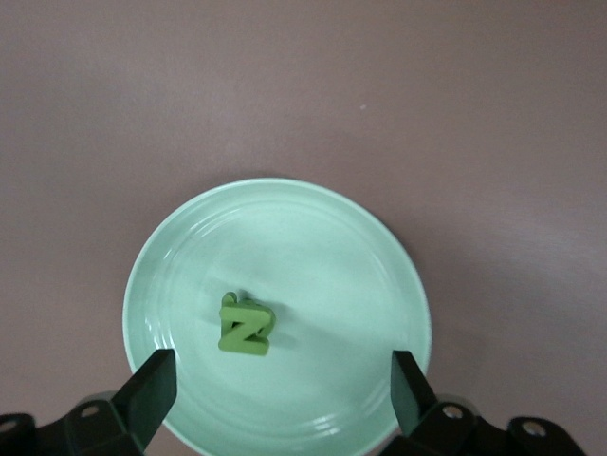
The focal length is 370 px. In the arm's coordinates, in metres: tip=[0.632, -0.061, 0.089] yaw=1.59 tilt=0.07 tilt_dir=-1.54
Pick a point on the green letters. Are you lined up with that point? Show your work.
Green letters: pixel (248, 326)
Where the gripper would land: (301, 309)
Error right in the picture ≈ -0.033 m
Error up in the picture ≈ -0.005 m
Picture right, in the arm's axes = (cos(yaw), sin(yaw)) = (cos(1.59), sin(1.59)) = (-0.019, 1.000)
Picture up, in the arm's axes = (-sin(yaw), cos(yaw)) = (-1.000, -0.019)
Move = error right × picture right + error up × picture up = -0.033 × (-0.019, 1.000) + (-0.005) × (-1.000, -0.019) = (0.006, -0.033) m
Goal = tip + move = (0.632, -0.061) + (0.006, -0.033) = (0.638, -0.094) m
Length of the move = √(0.006² + (-0.033)²) = 0.034 m
Lined up (within 0.02 m)? 0.034 ≥ 0.02, so no
